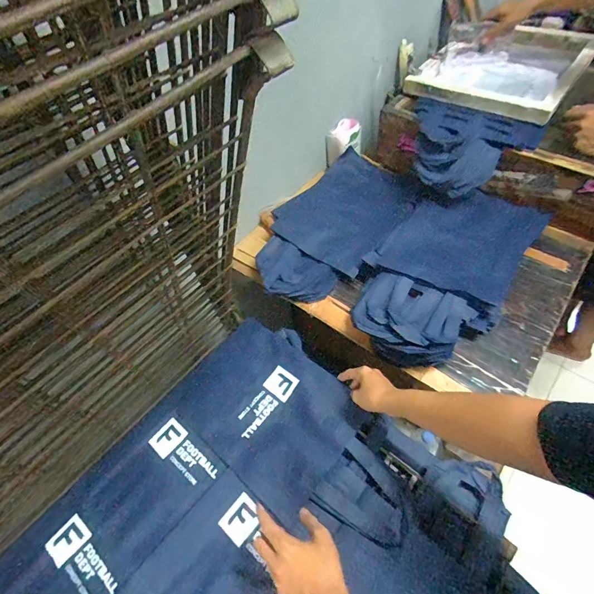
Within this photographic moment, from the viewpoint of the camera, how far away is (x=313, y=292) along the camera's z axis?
80.4cm

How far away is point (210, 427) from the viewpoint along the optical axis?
0.697 meters

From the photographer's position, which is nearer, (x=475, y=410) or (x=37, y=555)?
(x=475, y=410)

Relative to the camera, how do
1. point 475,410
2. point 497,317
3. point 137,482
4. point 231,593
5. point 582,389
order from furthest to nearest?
1. point 582,389
2. point 497,317
3. point 137,482
4. point 231,593
5. point 475,410

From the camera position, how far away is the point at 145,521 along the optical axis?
0.625m

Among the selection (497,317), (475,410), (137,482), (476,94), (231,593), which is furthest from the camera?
(476,94)

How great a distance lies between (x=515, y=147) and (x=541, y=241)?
23.1cm

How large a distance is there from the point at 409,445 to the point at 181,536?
42.2 centimetres

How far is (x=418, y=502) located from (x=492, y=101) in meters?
0.908

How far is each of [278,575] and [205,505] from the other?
0.222 meters

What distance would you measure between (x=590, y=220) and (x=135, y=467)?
3.556 ft

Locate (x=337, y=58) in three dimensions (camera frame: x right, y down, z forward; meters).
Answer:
(0.126, -0.744, 1.118)

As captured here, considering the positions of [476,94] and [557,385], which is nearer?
[476,94]

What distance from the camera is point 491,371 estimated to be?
0.673 m

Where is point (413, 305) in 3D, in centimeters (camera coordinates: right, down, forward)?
(23.1, 1.6, 71.2)

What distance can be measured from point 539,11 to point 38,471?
1722mm

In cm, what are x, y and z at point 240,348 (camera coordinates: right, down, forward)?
(-12.4, 11.3, 78.9)

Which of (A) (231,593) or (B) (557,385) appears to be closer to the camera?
(A) (231,593)

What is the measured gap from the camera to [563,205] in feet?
2.626

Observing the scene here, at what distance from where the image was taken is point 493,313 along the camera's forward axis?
28.95 inches

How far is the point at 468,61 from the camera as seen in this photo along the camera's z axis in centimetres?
101.8

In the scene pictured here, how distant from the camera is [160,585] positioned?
56.8 cm

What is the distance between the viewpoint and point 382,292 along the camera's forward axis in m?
0.738
